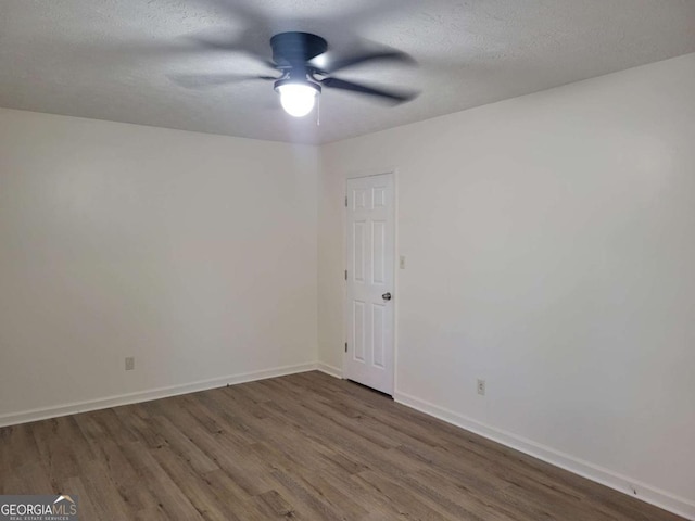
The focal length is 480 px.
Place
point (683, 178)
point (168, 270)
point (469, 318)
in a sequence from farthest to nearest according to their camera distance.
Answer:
1. point (168, 270)
2. point (469, 318)
3. point (683, 178)

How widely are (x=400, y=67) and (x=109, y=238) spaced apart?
117 inches

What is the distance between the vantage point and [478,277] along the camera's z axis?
3.74 meters

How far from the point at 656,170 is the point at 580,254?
0.65 metres

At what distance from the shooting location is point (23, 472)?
10.1 feet

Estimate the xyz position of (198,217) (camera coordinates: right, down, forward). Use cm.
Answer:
(-147, -42, 470)

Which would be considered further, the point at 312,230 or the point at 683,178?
the point at 312,230

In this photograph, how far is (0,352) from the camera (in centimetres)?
382

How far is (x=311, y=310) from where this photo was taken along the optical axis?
5504 millimetres

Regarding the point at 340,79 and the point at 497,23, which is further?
the point at 340,79

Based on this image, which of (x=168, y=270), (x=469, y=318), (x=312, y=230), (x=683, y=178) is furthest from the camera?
(x=312, y=230)

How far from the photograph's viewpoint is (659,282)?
273cm

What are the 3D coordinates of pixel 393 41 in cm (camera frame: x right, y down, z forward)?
(23, -111, 241)

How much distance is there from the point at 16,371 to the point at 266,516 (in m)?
2.62

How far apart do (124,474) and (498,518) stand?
2.31m

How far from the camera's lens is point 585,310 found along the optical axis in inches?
120

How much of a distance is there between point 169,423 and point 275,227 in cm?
224

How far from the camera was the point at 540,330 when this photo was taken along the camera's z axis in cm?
333

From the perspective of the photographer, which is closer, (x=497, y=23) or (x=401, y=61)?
(x=497, y=23)

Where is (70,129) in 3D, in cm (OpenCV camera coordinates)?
(-234, -110, 402)

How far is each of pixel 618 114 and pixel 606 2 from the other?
1.06m

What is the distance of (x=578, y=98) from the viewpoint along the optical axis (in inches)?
120

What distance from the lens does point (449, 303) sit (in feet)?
13.1
